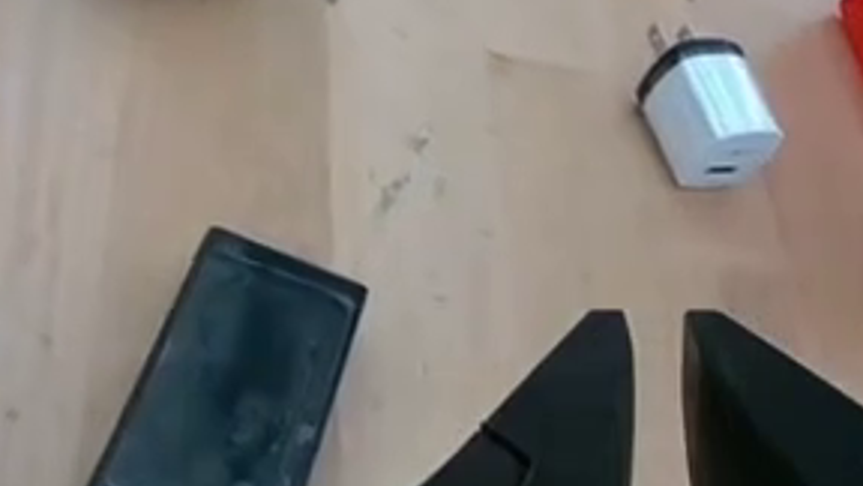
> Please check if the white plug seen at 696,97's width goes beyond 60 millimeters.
no
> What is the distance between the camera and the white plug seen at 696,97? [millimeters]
275 millimeters
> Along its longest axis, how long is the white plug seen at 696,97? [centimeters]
5 centimeters
